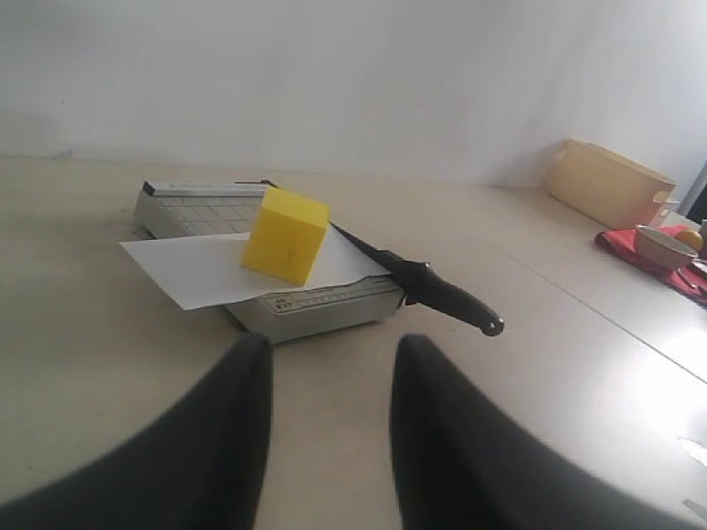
Q: depth check: the point at x=152, y=191 vs the red mat at x=684, y=270, which is farther
A: the red mat at x=684, y=270
Q: Depth estimate for the point at x=444, y=402, please.
A: 9.0 cm
Q: Estimate how far the point at x=247, y=377 lies from the point at x=520, y=318 in the physical scene.
A: 70.6 cm
Q: What's the spatial distance between the point at x=95, y=343 and the red mat at x=684, y=270?
A: 119.8 cm
Q: What's the length of the vector from the point at x=444, y=402 to the point at x=407, y=306?
A: 56.1 cm
Q: depth check: the point at x=247, y=377 beyond the point at x=95, y=343? Write 1 for yes and 0 for no.
A: 0
Q: What is the depth value of the point at x=84, y=236?
A: 56.6 cm
